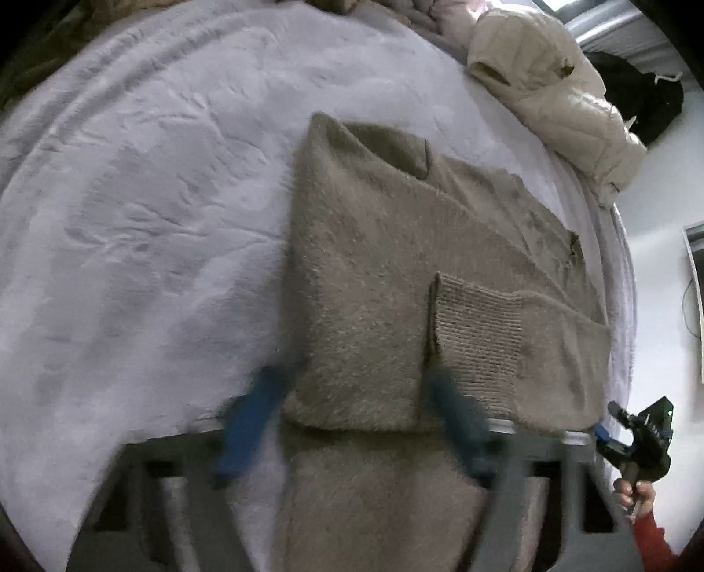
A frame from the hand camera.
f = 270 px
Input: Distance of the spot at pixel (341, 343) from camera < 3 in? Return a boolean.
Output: false
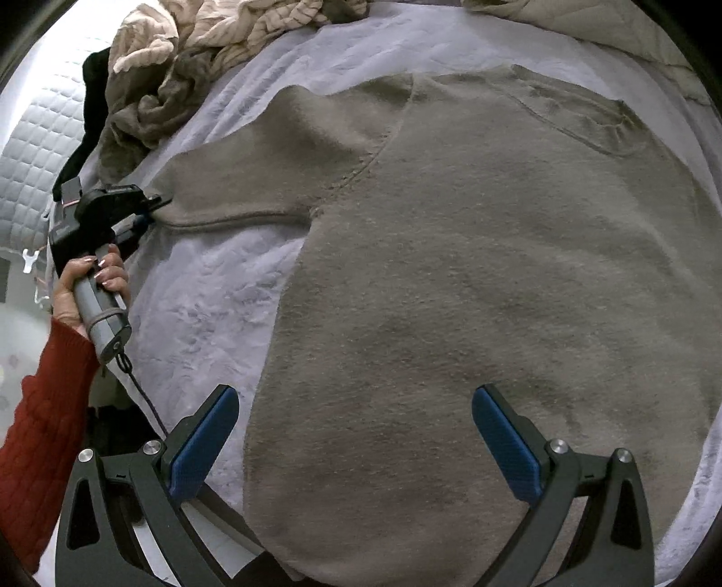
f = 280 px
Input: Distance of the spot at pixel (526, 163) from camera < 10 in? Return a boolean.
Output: true
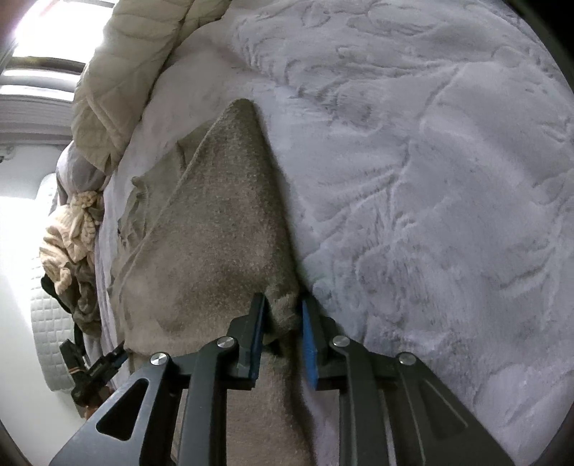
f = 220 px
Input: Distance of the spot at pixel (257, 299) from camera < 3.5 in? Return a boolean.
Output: false
